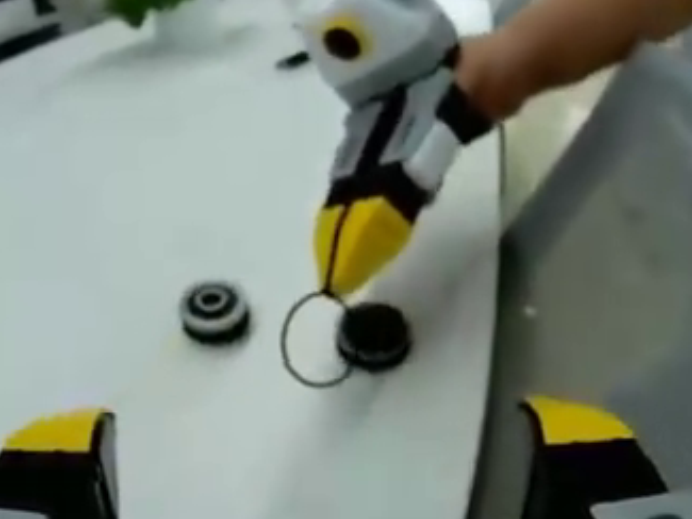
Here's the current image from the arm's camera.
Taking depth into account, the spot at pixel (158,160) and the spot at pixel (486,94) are 33.4 cm apart.
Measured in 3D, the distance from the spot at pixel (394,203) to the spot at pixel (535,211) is 18.4 cm.
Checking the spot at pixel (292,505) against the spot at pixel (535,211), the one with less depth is the spot at pixel (292,505).
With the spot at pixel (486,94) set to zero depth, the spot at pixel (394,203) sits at -5.4 cm.
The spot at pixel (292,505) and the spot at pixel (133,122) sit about 50.6 cm from each other.
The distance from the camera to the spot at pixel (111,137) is 48.4 cm.
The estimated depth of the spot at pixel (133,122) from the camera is 51.8 cm.
